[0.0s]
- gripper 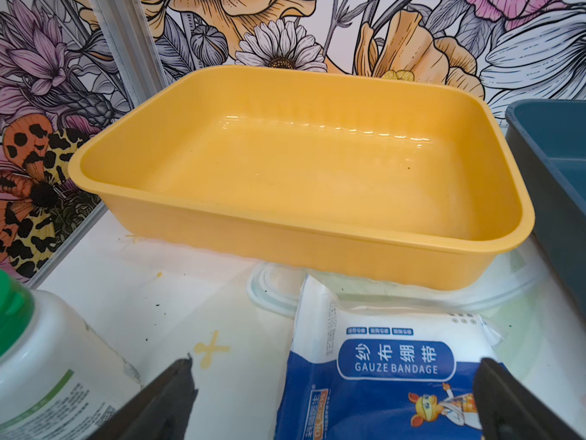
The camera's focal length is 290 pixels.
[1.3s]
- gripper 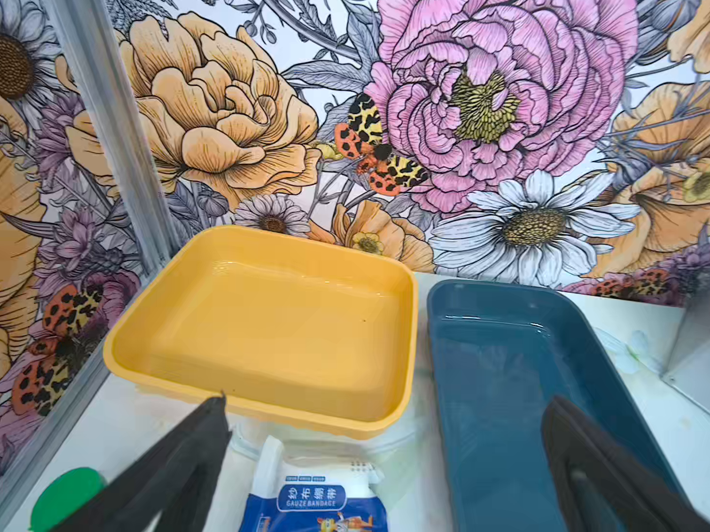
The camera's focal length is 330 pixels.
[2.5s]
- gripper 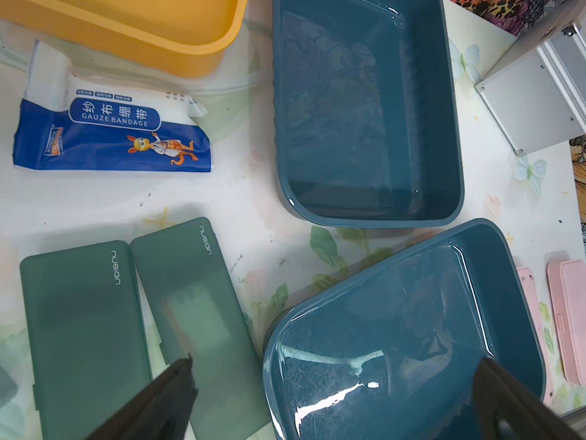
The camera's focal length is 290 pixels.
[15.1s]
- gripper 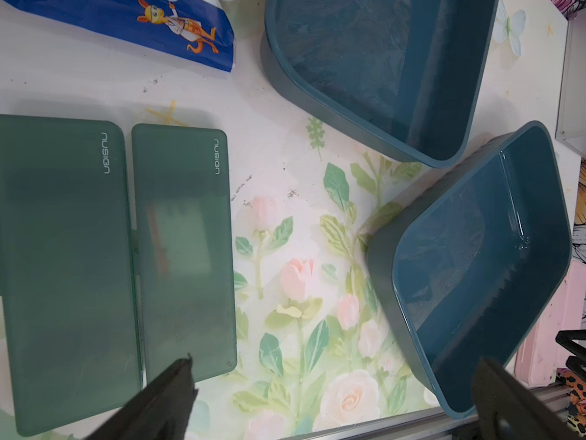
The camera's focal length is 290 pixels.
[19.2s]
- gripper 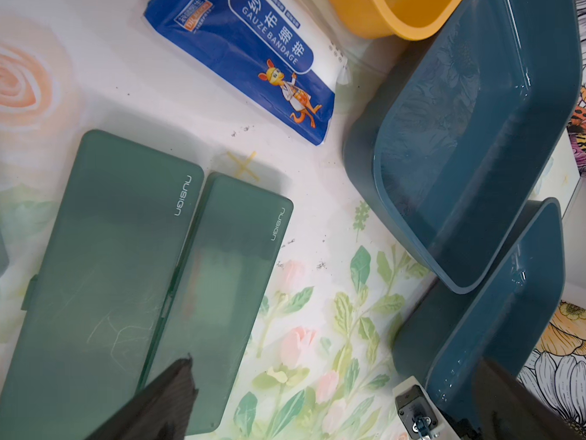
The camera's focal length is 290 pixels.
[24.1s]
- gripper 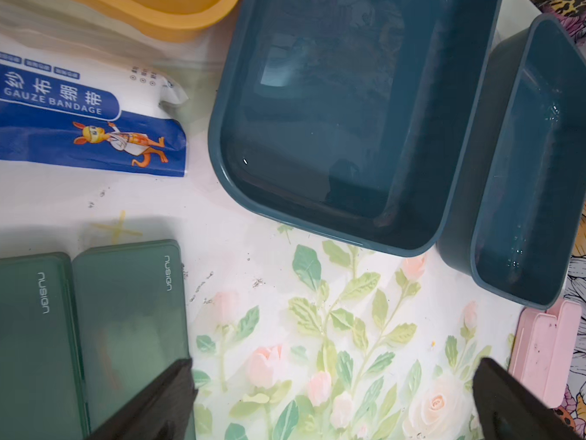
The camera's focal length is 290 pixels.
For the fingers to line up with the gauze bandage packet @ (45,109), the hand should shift 18 cm left.
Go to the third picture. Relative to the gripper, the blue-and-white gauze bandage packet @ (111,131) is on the left.
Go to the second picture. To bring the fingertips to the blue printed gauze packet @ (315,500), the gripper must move 7 cm left, 27 cm down and 11 cm forward.
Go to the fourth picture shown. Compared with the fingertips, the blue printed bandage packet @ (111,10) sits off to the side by 16 cm left.
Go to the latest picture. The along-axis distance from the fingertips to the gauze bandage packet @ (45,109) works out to 13 cm.
